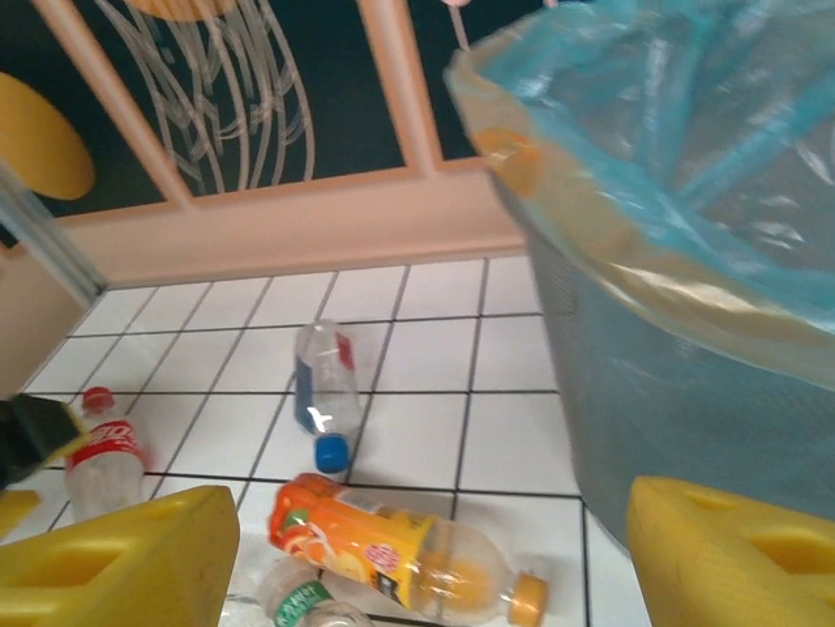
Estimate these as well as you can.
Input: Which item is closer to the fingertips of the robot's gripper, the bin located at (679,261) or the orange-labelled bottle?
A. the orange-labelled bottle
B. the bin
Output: B. the bin
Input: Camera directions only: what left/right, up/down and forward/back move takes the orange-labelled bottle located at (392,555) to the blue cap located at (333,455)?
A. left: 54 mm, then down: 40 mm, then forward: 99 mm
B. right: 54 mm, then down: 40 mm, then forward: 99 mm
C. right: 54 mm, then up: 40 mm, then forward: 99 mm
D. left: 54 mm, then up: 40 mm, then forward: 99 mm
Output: D. left: 54 mm, then up: 40 mm, then forward: 99 mm
